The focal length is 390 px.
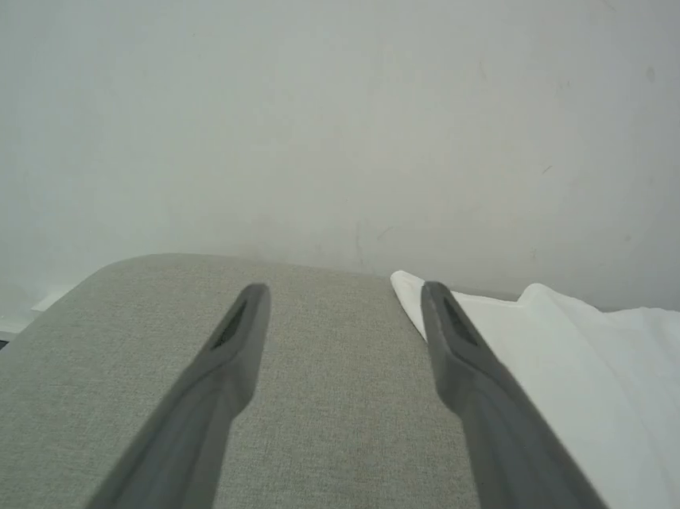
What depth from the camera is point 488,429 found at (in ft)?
0.234

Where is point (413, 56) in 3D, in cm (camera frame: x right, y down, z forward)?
(8.9, -24.0, 45.9)

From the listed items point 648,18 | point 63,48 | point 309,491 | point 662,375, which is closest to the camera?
point 309,491

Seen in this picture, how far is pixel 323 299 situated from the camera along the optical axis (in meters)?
0.379

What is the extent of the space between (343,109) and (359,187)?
10.6 centimetres

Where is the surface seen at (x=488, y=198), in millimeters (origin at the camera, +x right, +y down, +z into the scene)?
(205, -78, 531)

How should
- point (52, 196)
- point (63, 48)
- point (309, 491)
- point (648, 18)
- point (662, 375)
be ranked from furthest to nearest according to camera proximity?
1. point (52, 196)
2. point (63, 48)
3. point (648, 18)
4. point (662, 375)
5. point (309, 491)

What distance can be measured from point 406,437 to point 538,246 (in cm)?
41.5

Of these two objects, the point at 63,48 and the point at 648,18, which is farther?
the point at 63,48

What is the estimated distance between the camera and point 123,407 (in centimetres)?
27.0

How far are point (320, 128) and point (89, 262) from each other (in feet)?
1.444

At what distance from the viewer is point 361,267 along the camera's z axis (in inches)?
23.52

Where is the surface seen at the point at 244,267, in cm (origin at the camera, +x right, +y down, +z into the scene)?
(-10.5, 1.4, 43.6)

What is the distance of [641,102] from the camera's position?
456mm

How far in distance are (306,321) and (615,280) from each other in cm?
49.9

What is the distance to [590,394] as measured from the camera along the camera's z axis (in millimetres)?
273

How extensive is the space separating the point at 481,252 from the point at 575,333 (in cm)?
24.7

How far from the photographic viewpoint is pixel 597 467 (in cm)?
22.8

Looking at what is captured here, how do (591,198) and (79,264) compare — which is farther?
(79,264)

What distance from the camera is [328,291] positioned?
392 mm

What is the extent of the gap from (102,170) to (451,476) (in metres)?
0.581

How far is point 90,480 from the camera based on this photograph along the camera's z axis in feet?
0.751

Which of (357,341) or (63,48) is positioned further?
(63,48)
